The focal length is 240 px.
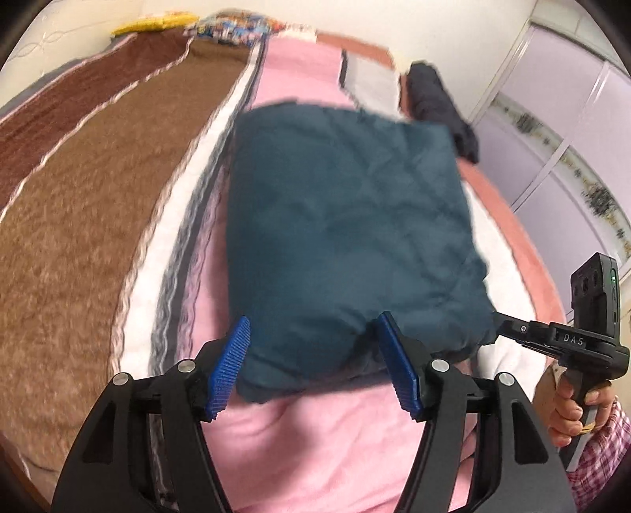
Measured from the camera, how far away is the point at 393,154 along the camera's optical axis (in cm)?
18.3

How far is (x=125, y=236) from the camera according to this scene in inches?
7.39

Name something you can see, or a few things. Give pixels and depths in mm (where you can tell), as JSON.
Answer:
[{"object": "dark garment", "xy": [441, 106], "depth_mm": 871}, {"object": "dark teal quilted jacket", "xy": [347, 220], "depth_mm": 147}, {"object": "lilac wardrobe", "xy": [572, 130]}]

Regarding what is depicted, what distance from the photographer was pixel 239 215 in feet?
0.522

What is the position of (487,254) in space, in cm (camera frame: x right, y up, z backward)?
(37.5, 0.7, -42.3)

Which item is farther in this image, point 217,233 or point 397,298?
point 217,233

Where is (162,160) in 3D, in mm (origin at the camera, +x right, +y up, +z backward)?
(-202, 130, -262)

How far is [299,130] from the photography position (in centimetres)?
19.1

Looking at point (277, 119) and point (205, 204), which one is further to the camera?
point (205, 204)

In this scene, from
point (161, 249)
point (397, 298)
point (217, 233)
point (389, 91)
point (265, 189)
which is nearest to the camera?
point (397, 298)

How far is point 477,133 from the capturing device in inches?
59.16

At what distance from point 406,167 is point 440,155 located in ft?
0.178

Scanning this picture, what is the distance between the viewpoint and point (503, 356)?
0.952 ft

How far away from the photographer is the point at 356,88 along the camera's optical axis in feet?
3.107

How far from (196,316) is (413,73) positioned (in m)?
1.478

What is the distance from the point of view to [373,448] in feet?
0.553

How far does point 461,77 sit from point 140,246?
7.072 feet

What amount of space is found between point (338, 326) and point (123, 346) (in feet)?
0.565
